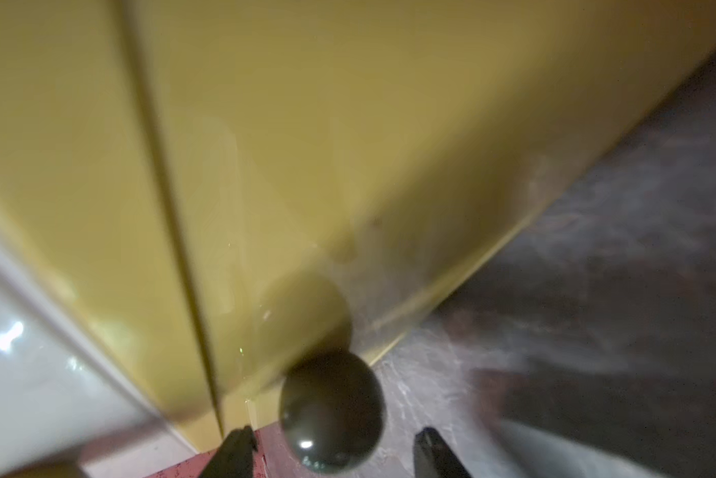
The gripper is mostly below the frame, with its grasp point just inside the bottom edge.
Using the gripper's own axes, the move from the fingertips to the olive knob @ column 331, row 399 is 0 cm right, 2 cm up and 0 cm back.
